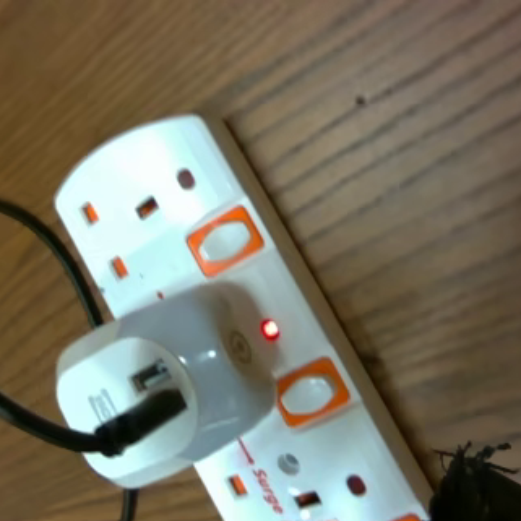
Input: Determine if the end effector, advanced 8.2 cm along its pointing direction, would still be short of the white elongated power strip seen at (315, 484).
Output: nope
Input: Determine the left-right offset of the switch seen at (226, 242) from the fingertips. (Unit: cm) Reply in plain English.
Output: The off-center distance of the switch seen at (226, 242) from the gripper centerline is 1.2 cm right.
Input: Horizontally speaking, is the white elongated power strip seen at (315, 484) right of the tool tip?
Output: yep
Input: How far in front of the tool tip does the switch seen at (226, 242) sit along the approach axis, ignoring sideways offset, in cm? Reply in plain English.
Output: Projected onto the approach axis, the distance from the fingertips to the switch seen at (226, 242) comes to 8.7 cm.
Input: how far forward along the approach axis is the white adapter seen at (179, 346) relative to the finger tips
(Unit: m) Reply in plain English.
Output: To be level with the white adapter seen at (179, 346), the gripper must still advance 0.051 m.
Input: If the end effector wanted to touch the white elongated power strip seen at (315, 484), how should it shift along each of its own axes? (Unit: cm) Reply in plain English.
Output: Using the gripper's own axes, the move from the fingertips to the white elongated power strip seen at (315, 484) is 4.1 cm right, 5.4 cm down and 5.4 cm forward.
